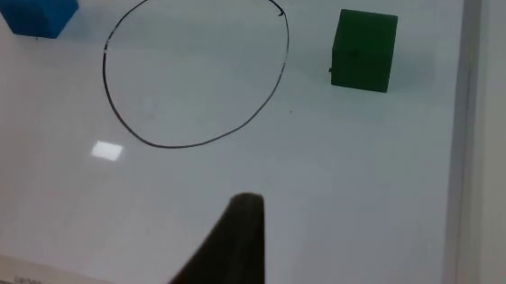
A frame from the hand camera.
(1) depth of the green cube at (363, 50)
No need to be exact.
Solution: 44 cm
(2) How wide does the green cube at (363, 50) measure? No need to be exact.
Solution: 5 cm
